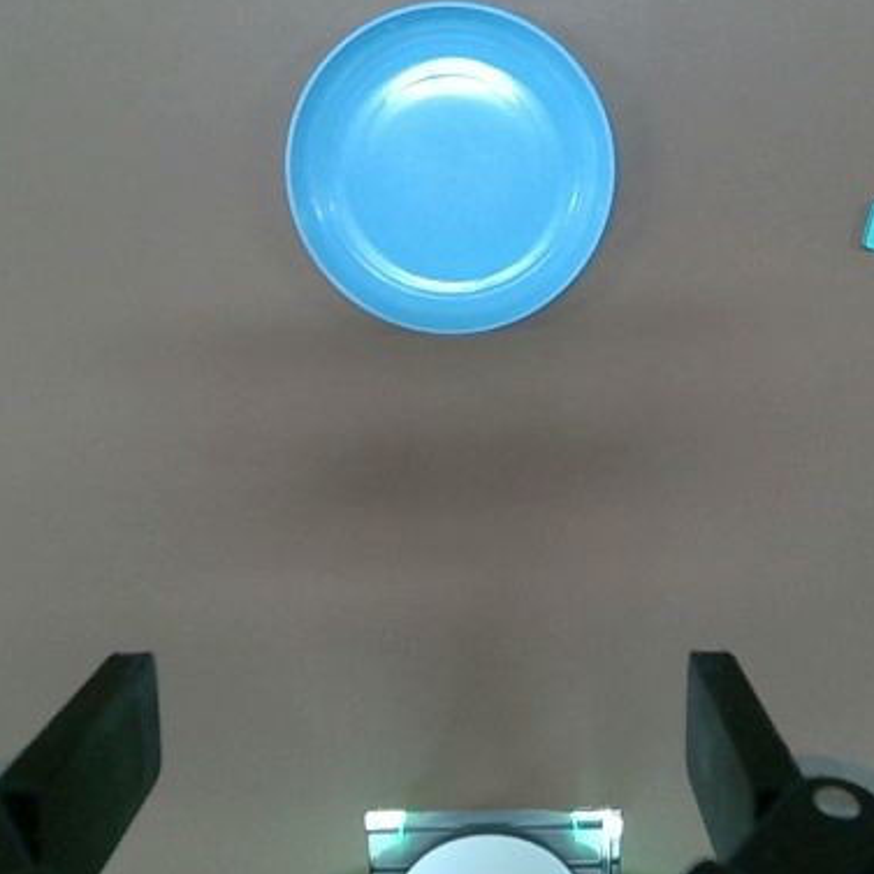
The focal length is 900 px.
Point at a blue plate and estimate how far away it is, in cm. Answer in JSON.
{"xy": [453, 165], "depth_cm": 55.6}
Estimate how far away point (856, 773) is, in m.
0.670
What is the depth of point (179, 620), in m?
0.634
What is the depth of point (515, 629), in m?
0.638
